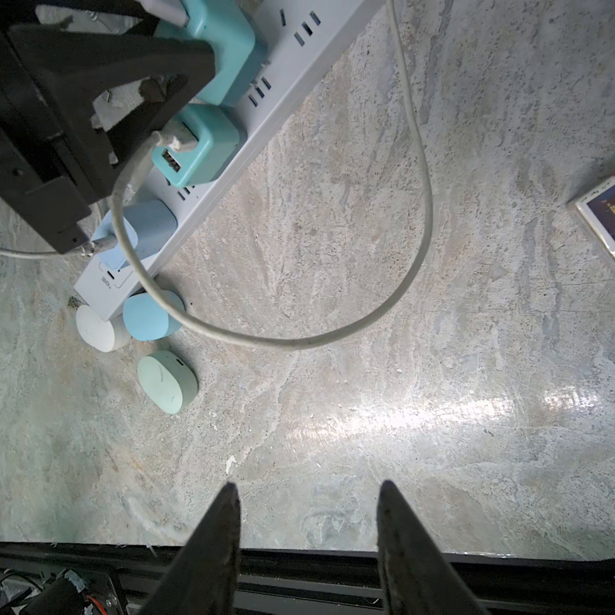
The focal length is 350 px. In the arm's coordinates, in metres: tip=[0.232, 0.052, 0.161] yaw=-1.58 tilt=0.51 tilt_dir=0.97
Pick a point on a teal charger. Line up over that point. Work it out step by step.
Teal charger: at (194, 167)
Going straight down, the gripper lands at: (401, 340)
Gap right in the picture: about -0.126 m
Gap up in the picture: about 0.106 m
Picture right, in the arm's axes = (cos(yaw), sin(yaw)) = (cos(-1.58), sin(-1.58)) = (-0.009, -1.000)
Picture up, in the arm's axes = (-sin(yaw), cos(yaw)) = (1.000, -0.009)
Move = gap right * picture right + gap up * picture up = -0.126 * (-0.009, -1.000) + 0.106 * (1.000, -0.009) = (0.107, 0.125) m
New position = tip + move = (0.232, 0.052) + (0.107, 0.125) = (0.339, 0.177) m
Distance to move = sqrt(0.107^2 + 0.125^2) = 0.165 m
Lined up before moving (within 0.02 m)? 0.165 >= 0.02, so no
